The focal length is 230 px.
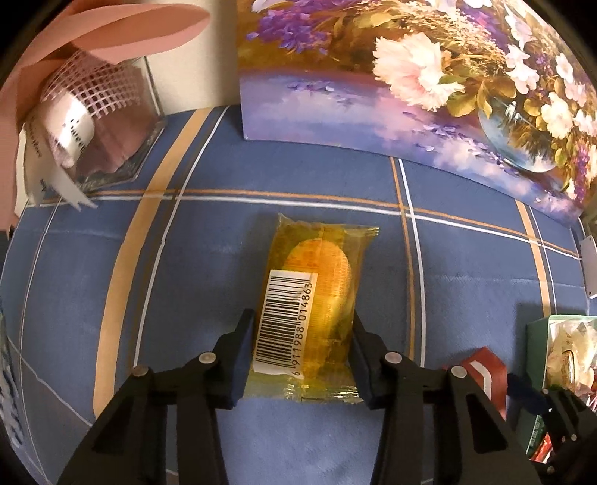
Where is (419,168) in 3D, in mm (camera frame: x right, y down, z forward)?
(126, -91, 200)

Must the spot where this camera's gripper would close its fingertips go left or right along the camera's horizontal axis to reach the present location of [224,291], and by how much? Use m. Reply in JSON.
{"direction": "left", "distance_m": 0.048}

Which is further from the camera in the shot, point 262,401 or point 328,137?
point 328,137

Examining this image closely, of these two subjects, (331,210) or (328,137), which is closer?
(331,210)

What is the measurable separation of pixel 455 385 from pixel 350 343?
5.2 centimetres

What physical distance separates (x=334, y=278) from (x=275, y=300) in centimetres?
3.0

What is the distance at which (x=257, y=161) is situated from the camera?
19.5cm

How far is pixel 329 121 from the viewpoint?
0.598 feet

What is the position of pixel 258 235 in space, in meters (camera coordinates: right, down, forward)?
(-0.029, -0.014, 0.164)

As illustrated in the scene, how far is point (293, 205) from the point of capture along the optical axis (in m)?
0.176

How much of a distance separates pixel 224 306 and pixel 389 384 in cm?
11.1

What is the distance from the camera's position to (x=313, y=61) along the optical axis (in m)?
0.136

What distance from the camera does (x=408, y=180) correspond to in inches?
7.54

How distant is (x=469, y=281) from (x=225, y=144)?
26.1 cm

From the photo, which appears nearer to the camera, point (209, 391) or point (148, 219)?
point (209, 391)

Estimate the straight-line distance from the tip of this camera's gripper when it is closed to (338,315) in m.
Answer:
0.034

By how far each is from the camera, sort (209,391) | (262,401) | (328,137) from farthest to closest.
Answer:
1. (328,137)
2. (262,401)
3. (209,391)

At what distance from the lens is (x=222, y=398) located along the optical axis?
0.204ft

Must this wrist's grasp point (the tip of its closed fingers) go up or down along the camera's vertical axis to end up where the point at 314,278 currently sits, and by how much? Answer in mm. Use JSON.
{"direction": "up", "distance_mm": 24}

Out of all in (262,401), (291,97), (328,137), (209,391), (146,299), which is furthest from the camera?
(328,137)

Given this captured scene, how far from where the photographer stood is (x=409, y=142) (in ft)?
0.606

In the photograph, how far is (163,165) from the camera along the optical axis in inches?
7.71

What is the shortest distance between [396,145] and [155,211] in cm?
23.3

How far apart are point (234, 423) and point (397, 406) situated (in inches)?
4.33

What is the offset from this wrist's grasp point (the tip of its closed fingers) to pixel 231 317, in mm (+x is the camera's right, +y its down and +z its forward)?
(-42, 5, 10)

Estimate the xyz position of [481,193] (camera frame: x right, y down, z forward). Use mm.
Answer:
(212, -72, 194)

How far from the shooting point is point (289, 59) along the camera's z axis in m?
0.135
